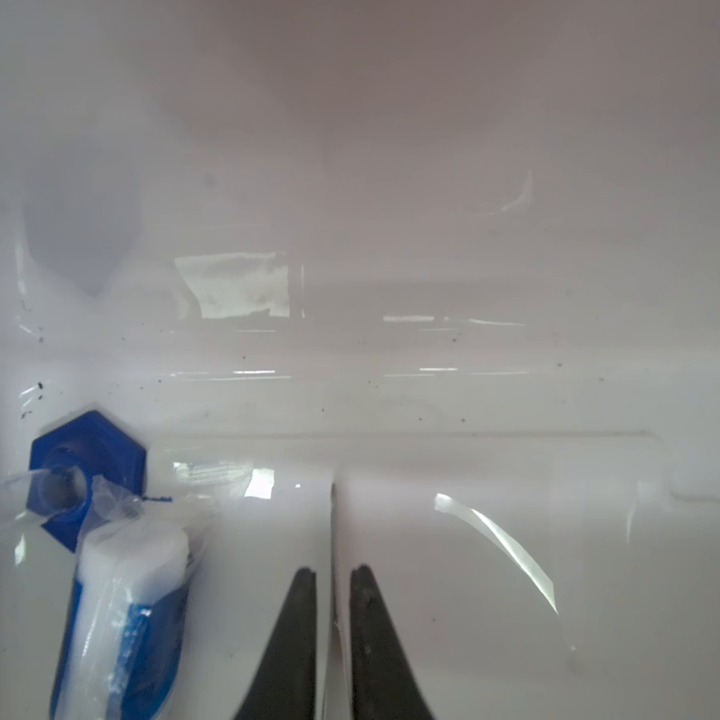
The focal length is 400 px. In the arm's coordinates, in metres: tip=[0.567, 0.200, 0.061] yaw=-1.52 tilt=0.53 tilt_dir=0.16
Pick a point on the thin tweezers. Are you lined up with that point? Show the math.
Thin tweezers: at (333, 530)
Spot straight below the gripper: (332, 530)
Offset right in the picture ≈ 0.001 m
Offset up in the picture ≈ 0.000 m
Picture right, in the arm's axes = (cos(yaw), sin(yaw)) = (cos(-1.52), sin(-1.52)) = (0.051, -0.999)
Picture up, in the arm's axes = (-sin(yaw), cos(yaw)) = (0.999, 0.051)
Move = offset right * picture right + offset up * picture up = 0.001 * (0.051, -0.999) + 0.000 * (0.999, 0.051) = (0.000, -0.001) m
Target = tip + move = (0.567, 0.200) + (0.000, -0.001) = (0.567, 0.199) m
Length of the move = sqrt(0.000^2 + (-0.001)^2) = 0.001 m
Lined up (within 0.02 m)? 0.001 < 0.02, so yes
